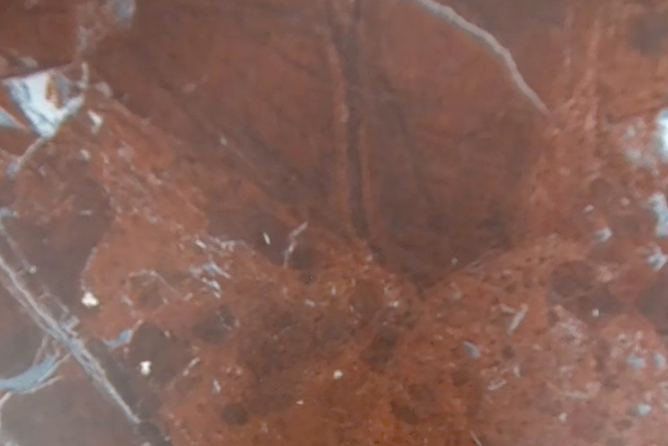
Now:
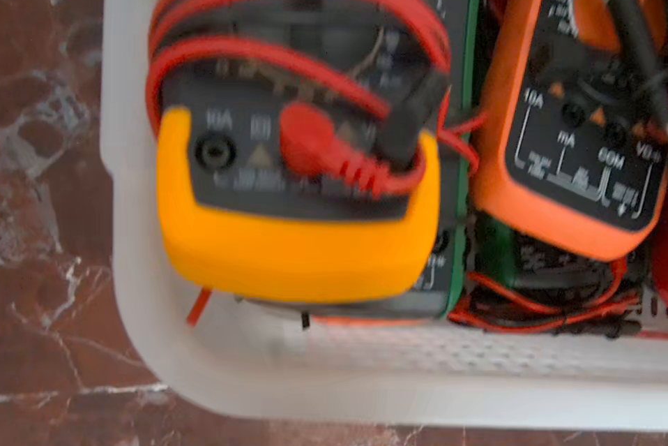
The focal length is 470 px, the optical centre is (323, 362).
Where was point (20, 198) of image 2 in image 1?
out of view
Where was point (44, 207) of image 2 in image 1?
out of view
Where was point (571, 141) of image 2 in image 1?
out of view
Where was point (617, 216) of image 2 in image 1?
out of view
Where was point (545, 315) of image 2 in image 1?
out of view
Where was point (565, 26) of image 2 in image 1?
out of view
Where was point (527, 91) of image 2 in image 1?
out of view
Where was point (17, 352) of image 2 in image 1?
out of view
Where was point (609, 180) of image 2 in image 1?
out of view
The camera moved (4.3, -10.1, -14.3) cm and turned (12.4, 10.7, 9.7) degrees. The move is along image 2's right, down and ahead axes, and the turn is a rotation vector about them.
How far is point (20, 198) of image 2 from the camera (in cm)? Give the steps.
Same point in image 1: out of view, so can't triangulate
Estimated depth ≈ 22.0 cm
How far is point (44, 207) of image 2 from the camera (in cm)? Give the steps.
Same point in image 1: out of view, so can't triangulate
Estimated depth ≈ 22.1 cm
